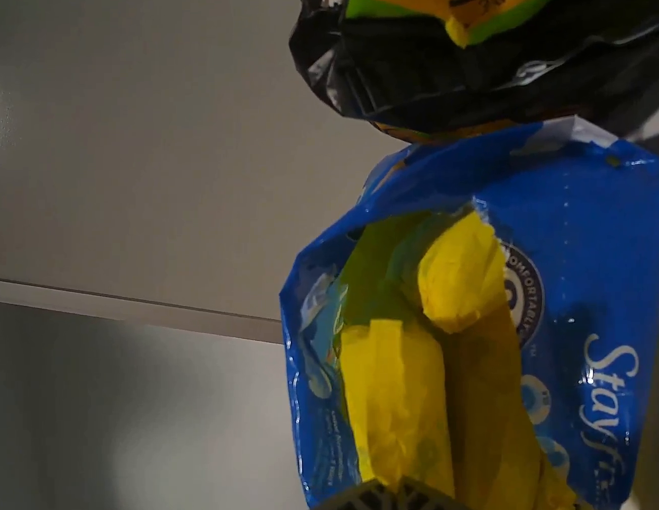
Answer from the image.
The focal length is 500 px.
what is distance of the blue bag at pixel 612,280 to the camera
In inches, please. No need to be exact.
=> Its depth is about 5 in.
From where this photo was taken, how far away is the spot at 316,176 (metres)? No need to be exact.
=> The depth is 0.69 m.
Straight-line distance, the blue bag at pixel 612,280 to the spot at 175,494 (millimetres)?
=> It comes to 3154 mm.
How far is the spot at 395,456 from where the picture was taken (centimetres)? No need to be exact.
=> 12 cm from the camera.
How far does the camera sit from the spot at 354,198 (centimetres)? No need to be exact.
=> 69 cm or so.
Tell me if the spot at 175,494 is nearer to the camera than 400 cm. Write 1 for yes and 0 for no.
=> 1
